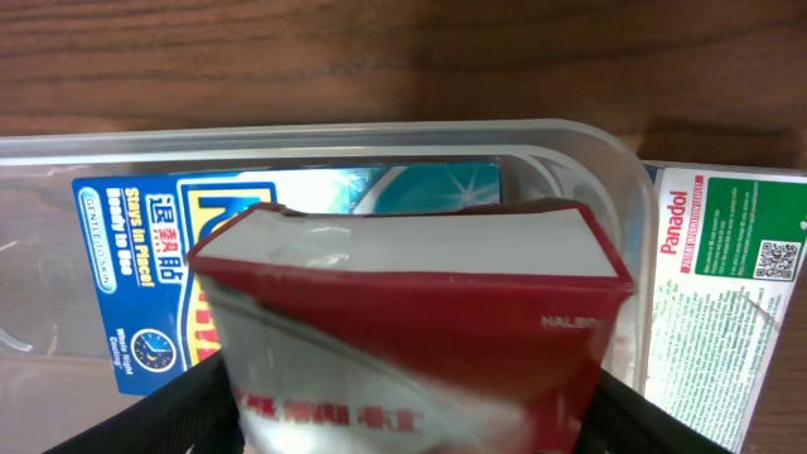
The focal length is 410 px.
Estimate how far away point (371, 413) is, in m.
0.069
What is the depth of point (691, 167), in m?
0.144
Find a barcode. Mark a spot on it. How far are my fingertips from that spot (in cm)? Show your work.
Where the fingertips would meet: pixel (398, 375), depth ≈ 9.5 cm
Barcode: pixel (777, 260), depth ≈ 13.8 cm
Forward = object depth - fingertip depth = 13.8 - 9.5 = 4.3 cm
Right of the fingertips ≈ 12.9 cm
Down from the fingertips ≈ -2.3 cm
Distance = sqrt(forward^2 + right^2 + down^2) = sqrt(4.3^2 + 12.9^2 + (-2.3)^2) = 13.8 cm
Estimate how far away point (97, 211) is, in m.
0.170
